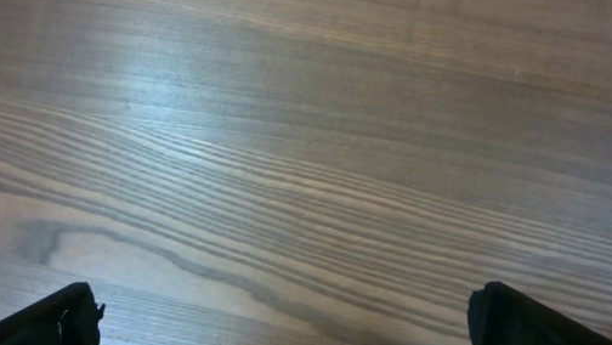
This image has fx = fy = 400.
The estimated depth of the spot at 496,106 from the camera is 0.377 metres.
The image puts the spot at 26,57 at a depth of 0.392 metres.
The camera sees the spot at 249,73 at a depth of 0.385 metres.
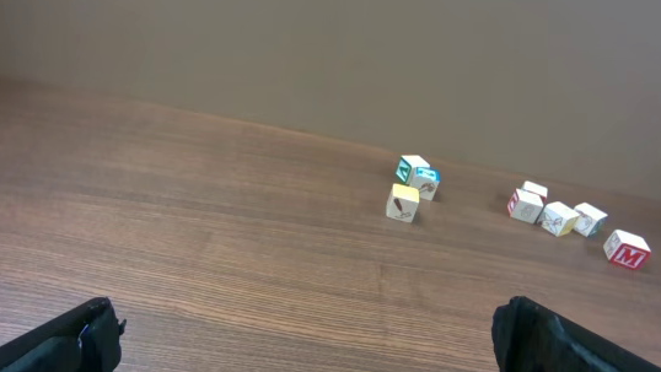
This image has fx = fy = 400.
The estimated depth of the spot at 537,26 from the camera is 0.548 metres.
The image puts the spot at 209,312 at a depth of 0.303 metres.
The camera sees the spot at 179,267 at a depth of 0.335 metres.
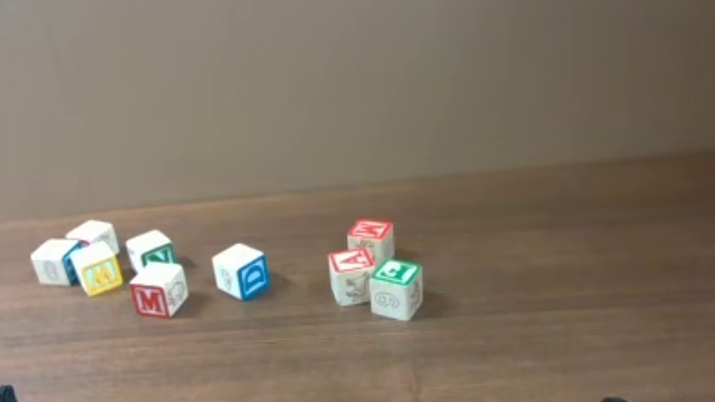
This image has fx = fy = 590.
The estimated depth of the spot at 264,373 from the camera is 0.379 metres.
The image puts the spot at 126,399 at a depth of 0.362 metres.
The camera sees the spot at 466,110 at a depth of 0.627 metres.
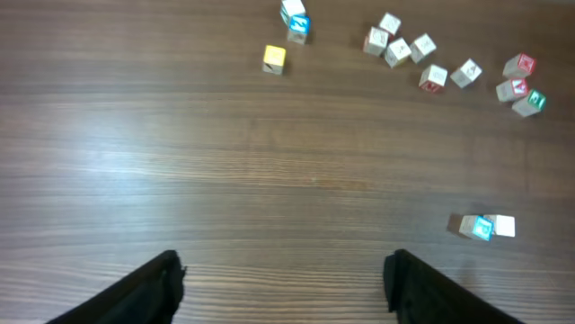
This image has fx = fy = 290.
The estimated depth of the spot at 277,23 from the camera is 0.504 metres.
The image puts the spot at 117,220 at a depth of 0.414 metres.
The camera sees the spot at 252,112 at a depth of 0.468 metres.
